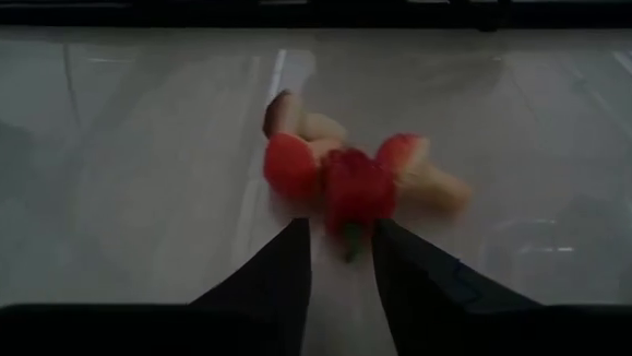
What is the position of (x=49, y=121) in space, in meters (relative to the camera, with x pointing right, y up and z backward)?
(-0.132, 0.028, -0.170)

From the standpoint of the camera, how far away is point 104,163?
0.150 meters

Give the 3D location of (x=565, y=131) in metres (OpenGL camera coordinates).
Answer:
(0.111, 0.021, -0.158)

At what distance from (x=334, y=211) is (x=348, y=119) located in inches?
2.42

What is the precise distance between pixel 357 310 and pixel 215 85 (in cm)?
13.7

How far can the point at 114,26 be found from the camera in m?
0.235

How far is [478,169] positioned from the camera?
0.144m

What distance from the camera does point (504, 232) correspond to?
12.5cm

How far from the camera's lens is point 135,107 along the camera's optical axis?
6.96 inches

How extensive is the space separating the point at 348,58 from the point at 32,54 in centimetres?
19.7

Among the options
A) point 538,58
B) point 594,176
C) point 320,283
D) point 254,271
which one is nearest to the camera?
point 254,271

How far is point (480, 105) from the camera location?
0.561 feet

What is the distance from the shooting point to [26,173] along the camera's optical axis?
0.483 feet

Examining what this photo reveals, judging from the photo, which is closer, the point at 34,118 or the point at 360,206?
the point at 360,206

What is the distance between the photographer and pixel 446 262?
0.075 metres

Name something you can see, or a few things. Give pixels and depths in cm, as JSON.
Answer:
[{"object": "red radish", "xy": [358, 190], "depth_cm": 11.5}]

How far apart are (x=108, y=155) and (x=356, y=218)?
0.370ft

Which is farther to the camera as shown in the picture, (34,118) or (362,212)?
(34,118)
